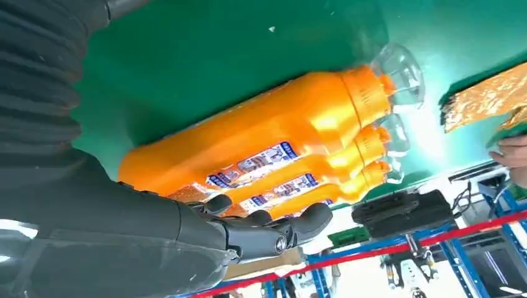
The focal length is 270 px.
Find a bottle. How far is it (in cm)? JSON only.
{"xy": [304, 119], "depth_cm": 21.9}
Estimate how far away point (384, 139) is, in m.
0.311
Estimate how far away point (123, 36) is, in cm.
17.3
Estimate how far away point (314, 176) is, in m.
0.322
